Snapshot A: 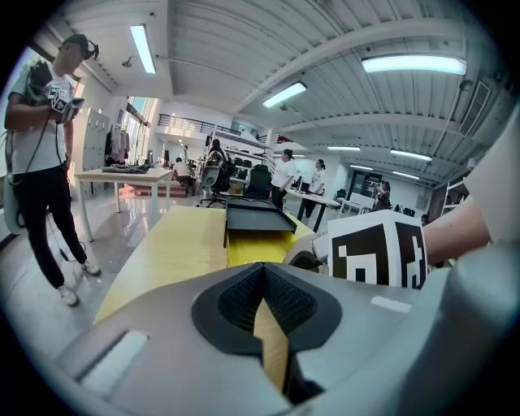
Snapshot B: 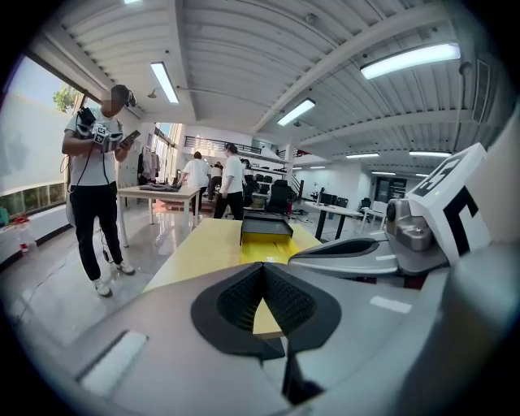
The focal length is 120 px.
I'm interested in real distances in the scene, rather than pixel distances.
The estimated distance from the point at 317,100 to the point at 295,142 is 6.23 m.
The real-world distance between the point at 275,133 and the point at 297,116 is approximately 3.34 m.
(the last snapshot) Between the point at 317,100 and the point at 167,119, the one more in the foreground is the point at 317,100.
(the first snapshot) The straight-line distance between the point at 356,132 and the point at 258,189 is 8.87 m.
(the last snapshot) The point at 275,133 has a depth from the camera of 10.01 m.
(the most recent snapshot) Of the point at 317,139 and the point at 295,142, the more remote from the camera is the point at 295,142.
